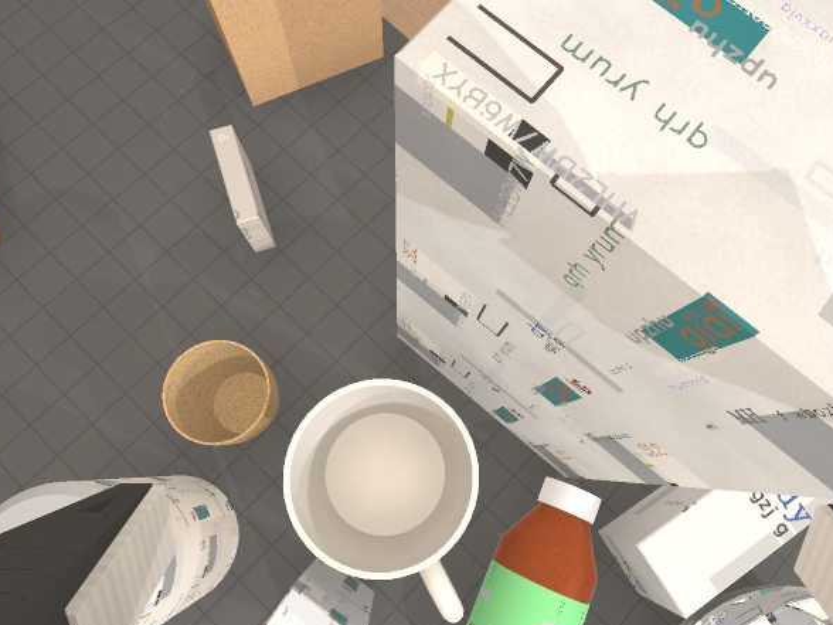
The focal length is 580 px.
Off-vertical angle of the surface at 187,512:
0 deg
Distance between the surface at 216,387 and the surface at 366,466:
10 cm
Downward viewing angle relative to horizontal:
75 deg
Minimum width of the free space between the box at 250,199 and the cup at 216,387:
7 cm
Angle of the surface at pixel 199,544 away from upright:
0 deg
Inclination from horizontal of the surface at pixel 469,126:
90 deg
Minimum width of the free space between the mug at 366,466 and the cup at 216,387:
2 cm
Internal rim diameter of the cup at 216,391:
5 cm
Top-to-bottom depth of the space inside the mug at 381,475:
7 cm
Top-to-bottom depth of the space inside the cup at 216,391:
5 cm
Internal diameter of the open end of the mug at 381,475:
8 cm
